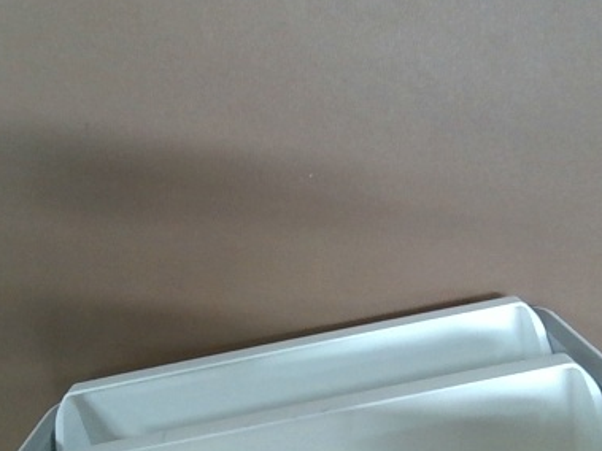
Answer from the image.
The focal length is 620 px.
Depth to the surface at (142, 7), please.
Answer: It's about 30cm away.
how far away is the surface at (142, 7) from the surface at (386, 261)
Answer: I get 17cm.
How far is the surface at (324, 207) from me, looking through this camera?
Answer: I'd estimate 32cm.
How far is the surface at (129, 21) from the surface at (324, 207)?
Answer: I'd say 13cm.
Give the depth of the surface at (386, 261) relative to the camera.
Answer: That's 33cm.
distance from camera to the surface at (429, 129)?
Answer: 31cm, roughly.
